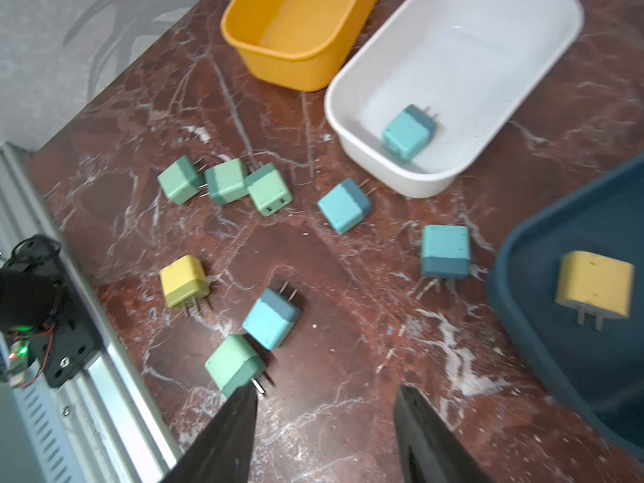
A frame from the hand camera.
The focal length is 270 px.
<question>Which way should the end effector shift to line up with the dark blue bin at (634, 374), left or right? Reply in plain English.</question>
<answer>Right.</answer>
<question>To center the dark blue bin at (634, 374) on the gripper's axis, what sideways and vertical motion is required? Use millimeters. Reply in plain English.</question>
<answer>You'd move 258 millimetres to the right and 104 millimetres down.</answer>
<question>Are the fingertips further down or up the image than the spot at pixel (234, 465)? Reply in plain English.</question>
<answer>The fingertips are further up in the image.</answer>
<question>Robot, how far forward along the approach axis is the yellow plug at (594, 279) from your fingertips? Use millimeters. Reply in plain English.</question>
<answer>Still 130 millimetres.</answer>
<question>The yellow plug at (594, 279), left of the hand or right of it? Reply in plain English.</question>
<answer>Right, as far as I can tell.</answer>
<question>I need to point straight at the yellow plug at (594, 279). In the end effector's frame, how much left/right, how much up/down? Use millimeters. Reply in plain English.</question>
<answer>To center the yellow plug at (594, 279) on the tool axis, the gripper moves 225 millimetres to the right and 38 millimetres down.</answer>
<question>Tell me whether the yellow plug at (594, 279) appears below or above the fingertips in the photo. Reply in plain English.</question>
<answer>The yellow plug at (594, 279) appears above the fingertips in the photo.</answer>
